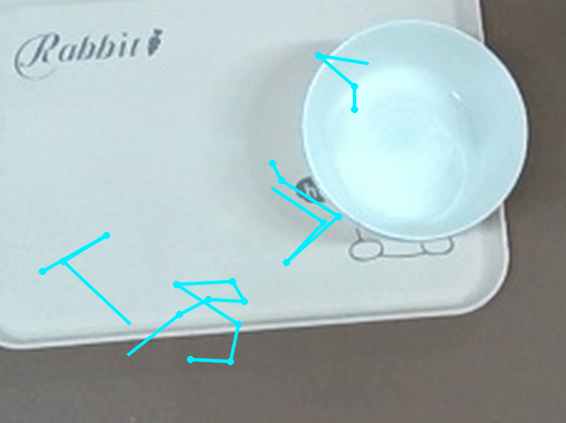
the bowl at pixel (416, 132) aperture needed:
120 mm
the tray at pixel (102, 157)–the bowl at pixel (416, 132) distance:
180 mm
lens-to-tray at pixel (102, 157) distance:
550 mm
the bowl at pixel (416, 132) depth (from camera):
545 mm
